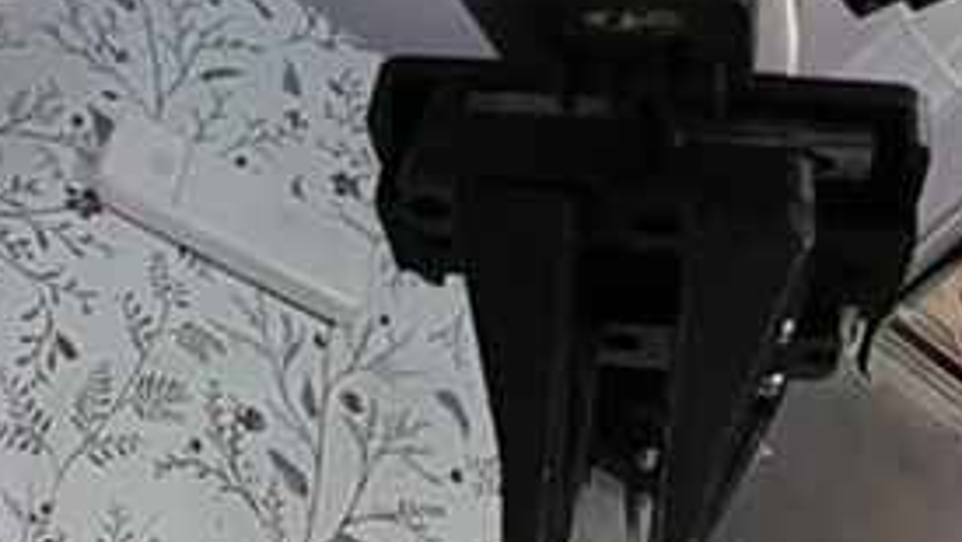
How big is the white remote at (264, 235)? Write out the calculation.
Real size ≈ 13.1 cm
Edges: (103, 150), (366, 289)
Apparent size = √((366 − 103)² + (289 − 150)²) = 297 px
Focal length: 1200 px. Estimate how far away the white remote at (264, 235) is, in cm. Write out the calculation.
Distance = focal length × real size ÷ apparent size = 1200 × 13.1 ÷ 297 = 52.9 cm
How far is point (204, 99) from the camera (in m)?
0.59
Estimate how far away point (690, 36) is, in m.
0.15
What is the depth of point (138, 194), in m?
0.49
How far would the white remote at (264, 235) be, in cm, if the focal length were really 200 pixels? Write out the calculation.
Distance = focal length × real size ÷ apparent size = 200 × 13.1 ÷ 297 = 8.8 cm
